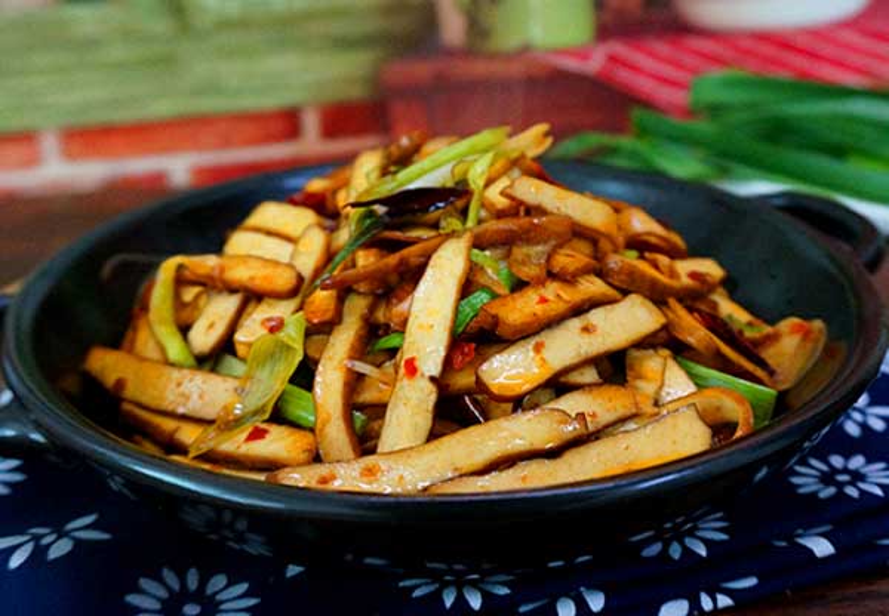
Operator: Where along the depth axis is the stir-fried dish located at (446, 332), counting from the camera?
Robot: About 0.414 m
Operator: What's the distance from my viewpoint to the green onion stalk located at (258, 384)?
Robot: About 0.426 m
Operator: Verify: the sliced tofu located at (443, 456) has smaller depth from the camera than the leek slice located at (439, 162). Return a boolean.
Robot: True
